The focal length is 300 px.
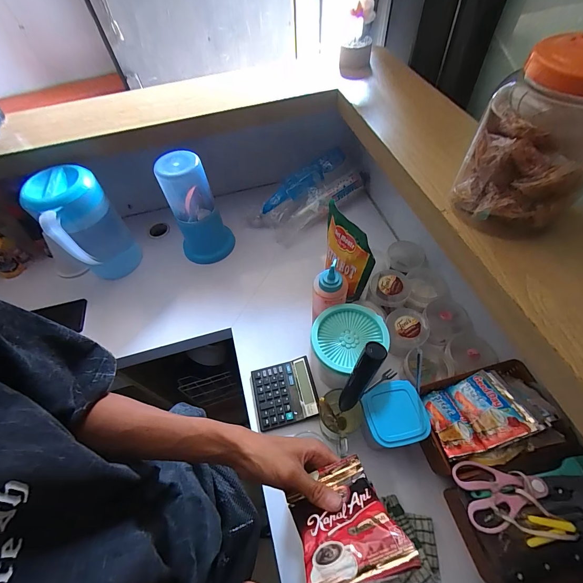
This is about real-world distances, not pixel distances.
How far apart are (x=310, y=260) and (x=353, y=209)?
21.4 cm

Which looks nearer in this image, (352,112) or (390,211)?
(352,112)

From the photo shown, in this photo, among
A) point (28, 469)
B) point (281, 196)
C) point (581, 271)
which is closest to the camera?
point (28, 469)

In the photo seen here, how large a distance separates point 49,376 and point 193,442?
169 millimetres

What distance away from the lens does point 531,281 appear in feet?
1.307

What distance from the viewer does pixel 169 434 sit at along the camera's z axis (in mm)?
346

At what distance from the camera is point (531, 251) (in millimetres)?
427

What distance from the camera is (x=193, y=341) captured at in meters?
0.723

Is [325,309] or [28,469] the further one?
[325,309]

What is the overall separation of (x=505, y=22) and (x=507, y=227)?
1.889ft

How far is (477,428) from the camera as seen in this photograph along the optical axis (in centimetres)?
46.5

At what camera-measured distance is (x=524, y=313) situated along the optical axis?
0.374 m

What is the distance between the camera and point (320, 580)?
0.716 feet

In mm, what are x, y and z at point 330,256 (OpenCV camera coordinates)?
(85, -75, 655)

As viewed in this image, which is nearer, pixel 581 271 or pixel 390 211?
pixel 581 271

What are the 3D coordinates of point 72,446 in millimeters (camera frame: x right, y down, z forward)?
(-201, 143, 263)

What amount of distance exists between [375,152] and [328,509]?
2.059 feet

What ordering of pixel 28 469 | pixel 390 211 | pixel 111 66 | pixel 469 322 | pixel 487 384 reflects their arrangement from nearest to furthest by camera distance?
pixel 28 469 → pixel 487 384 → pixel 469 322 → pixel 390 211 → pixel 111 66

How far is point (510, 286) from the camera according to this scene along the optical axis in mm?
394

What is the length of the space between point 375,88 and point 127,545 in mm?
998

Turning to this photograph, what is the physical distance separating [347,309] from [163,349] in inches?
17.91

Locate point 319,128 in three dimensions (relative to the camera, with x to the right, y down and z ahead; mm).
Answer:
(74, -434, 814)

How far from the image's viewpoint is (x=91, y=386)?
1.185 feet
